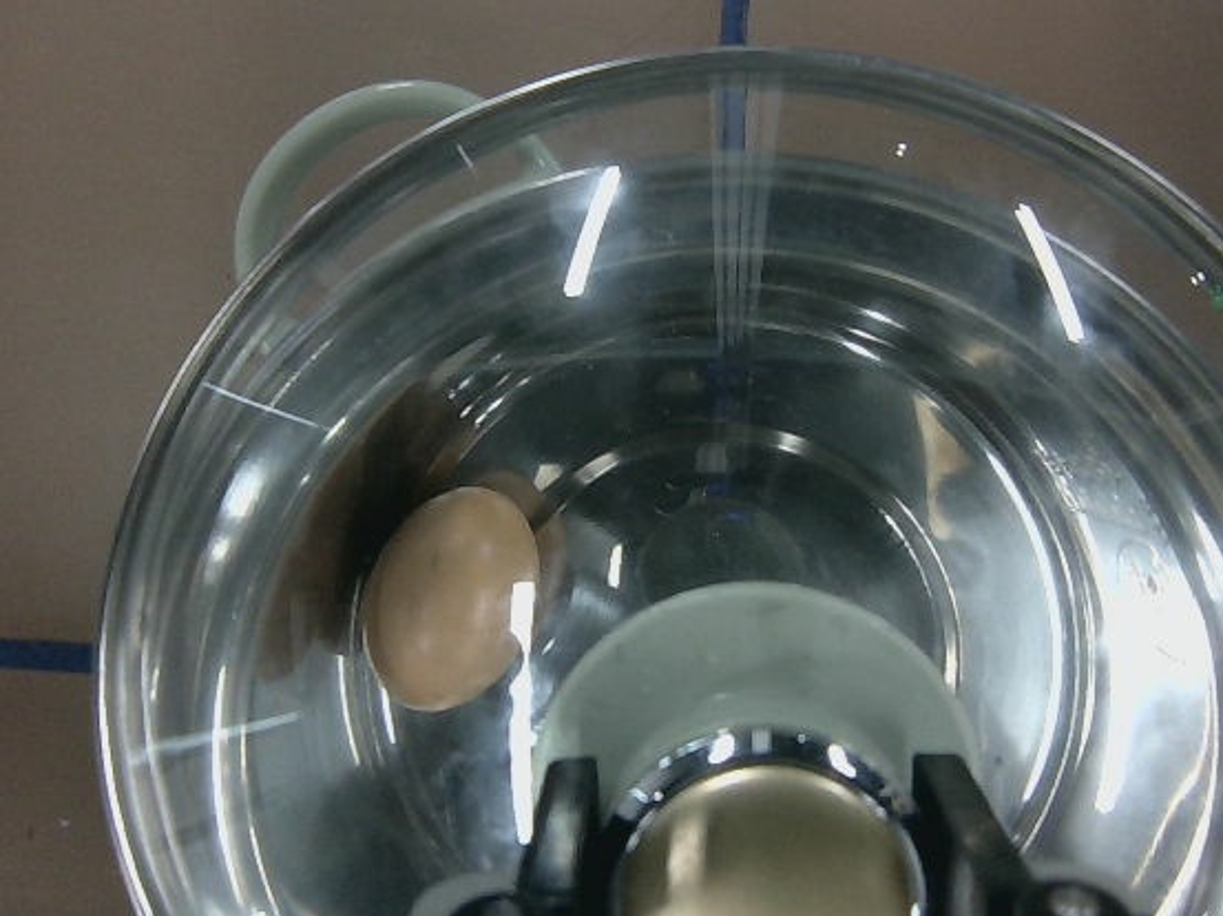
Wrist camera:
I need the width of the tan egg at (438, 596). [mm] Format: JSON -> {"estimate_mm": 41}
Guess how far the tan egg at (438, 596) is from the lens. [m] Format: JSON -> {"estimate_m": 0.248}
